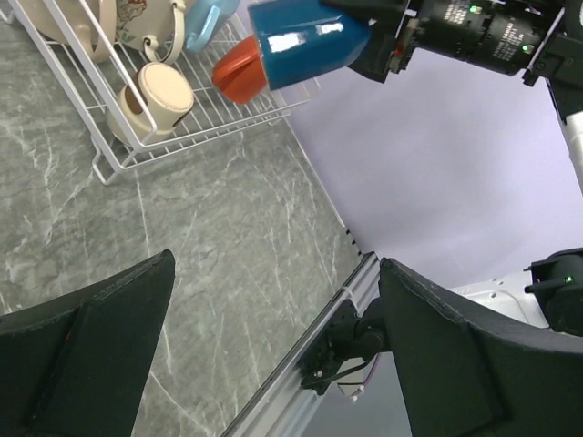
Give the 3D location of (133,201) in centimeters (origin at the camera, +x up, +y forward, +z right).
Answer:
(2.5, 46.4, -20.5)

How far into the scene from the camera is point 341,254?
0.774 metres

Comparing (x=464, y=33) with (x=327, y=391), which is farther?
(x=327, y=391)

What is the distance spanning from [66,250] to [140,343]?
33.2 cm

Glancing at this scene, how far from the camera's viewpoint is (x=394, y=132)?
0.745 m

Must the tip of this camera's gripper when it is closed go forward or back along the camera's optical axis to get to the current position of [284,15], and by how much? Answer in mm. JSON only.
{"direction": "forward", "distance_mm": 170}

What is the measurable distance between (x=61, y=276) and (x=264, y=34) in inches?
12.62

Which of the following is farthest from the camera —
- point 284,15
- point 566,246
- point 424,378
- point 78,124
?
point 566,246

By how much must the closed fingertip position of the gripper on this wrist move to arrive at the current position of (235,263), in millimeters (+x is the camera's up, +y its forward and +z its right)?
(-48, 402, -79)

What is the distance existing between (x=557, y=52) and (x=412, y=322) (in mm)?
332

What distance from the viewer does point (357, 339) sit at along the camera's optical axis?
0.575 metres

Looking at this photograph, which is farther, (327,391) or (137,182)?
(327,391)

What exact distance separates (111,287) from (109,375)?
2.4cm

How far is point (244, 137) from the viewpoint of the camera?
0.672 metres

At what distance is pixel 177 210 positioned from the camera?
1.663 ft

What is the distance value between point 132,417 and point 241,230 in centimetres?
47.4

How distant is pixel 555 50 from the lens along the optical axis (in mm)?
309

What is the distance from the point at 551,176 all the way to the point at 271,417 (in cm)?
62.7

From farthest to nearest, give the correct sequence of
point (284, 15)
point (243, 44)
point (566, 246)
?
point (566, 246), point (243, 44), point (284, 15)

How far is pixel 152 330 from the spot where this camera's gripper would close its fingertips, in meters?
0.053

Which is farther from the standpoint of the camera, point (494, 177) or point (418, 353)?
point (494, 177)

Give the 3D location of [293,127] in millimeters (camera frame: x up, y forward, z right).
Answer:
(217, 824, 8)

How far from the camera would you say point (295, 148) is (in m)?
0.788

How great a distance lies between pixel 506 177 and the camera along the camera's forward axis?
26.43 inches

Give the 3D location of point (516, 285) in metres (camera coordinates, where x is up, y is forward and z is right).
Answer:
(-0.080, 0.436, 0.280)

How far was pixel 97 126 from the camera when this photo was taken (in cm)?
45.0

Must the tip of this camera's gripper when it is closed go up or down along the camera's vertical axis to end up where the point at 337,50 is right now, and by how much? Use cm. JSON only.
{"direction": "up", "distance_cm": 18.1}
